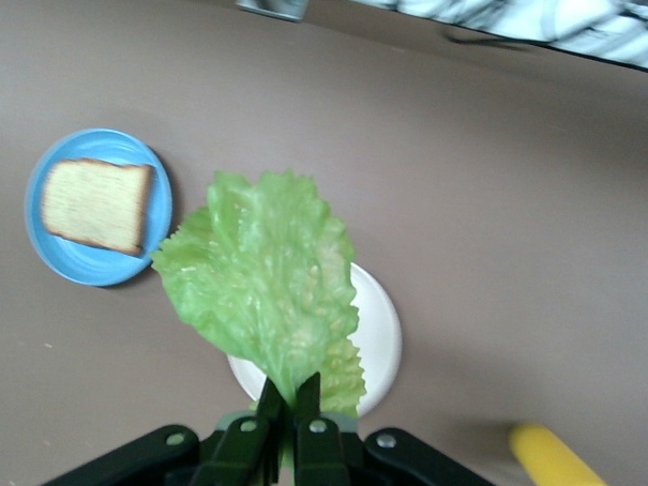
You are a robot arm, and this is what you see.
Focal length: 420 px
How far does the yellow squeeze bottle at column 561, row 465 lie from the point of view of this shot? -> 0.373 m
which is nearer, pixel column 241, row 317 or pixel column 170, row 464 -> pixel column 170, row 464
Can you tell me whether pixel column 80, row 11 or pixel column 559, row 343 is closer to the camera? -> pixel column 559, row 343
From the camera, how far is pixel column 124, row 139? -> 0.512 m
